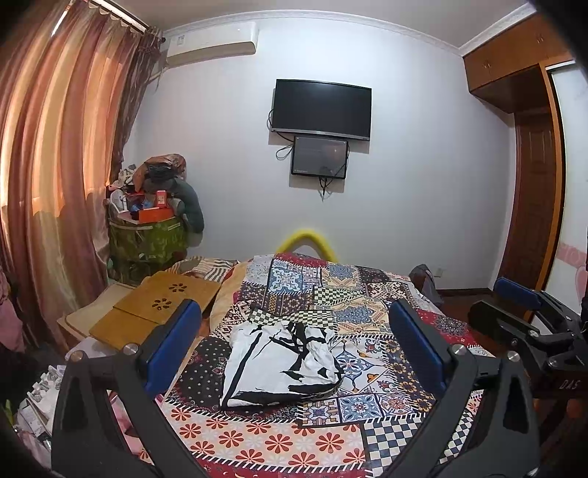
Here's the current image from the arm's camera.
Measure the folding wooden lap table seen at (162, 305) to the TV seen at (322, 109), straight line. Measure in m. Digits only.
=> 1.56
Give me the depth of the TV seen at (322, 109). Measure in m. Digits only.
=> 1.45
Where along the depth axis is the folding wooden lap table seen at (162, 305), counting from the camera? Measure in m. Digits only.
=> 0.68
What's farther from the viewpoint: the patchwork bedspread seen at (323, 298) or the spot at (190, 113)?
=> spot at (190, 113)
